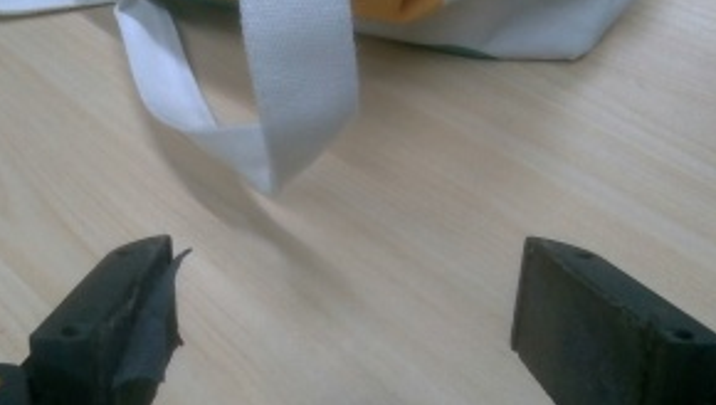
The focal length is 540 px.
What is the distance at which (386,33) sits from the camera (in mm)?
223

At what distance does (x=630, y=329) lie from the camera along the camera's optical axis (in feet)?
0.246

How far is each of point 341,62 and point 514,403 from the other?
9.5 centimetres

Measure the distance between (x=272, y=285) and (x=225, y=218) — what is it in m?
0.030

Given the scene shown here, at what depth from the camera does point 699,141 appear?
20.0 cm

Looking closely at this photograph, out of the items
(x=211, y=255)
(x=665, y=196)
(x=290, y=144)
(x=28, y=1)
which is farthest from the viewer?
(x=28, y=1)

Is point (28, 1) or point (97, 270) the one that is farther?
point (28, 1)

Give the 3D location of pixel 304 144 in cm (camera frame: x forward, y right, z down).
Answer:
(13.0, -1.3, -1.4)

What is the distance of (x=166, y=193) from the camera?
6.97 inches

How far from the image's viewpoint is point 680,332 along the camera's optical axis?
7.2 centimetres

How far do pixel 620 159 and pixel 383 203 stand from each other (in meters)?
0.083

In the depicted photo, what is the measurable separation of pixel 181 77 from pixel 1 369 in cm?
16.0

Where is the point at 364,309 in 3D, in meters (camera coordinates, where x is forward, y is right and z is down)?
(0.154, 0.001, 0.031)

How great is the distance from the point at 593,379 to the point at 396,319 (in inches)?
2.98

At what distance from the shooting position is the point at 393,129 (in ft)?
0.651

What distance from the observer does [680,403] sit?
2.80 inches

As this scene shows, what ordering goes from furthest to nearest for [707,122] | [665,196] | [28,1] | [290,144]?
1. [28,1]
2. [707,122]
3. [665,196]
4. [290,144]

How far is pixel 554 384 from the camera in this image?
9.1 cm

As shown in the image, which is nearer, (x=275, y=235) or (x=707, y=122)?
(x=275, y=235)

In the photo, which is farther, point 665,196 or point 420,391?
point 665,196

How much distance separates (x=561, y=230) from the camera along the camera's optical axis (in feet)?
0.571

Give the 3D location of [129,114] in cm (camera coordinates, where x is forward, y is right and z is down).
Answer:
(19.9, -8.8, -3.4)
